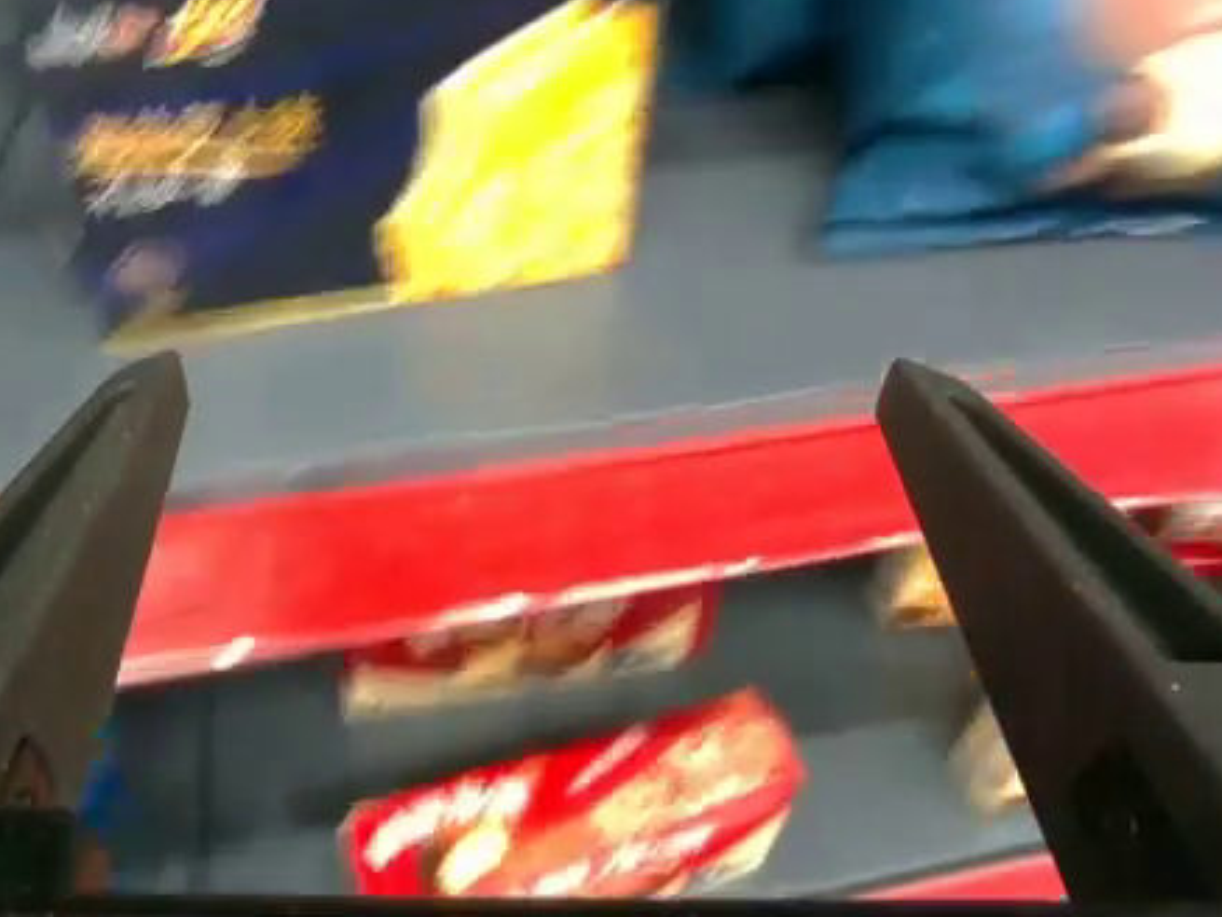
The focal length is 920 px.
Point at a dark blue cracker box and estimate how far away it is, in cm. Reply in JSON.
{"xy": [339, 82], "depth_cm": 25.7}
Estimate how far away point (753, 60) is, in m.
0.406
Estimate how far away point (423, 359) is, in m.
0.283
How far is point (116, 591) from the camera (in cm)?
9.9
